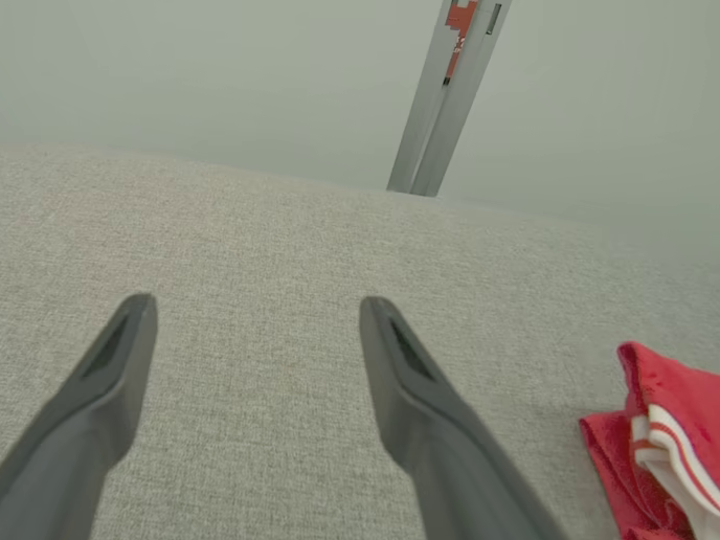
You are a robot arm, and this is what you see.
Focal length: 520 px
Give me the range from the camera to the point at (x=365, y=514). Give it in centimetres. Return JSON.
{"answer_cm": 19.1}
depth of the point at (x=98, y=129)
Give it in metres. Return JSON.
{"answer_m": 0.667}
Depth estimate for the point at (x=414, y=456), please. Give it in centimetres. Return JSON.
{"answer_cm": 8.0}
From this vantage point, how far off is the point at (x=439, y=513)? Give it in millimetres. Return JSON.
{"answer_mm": 71}
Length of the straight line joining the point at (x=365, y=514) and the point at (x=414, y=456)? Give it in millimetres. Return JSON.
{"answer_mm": 127}
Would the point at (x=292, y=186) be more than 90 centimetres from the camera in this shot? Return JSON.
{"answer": false}
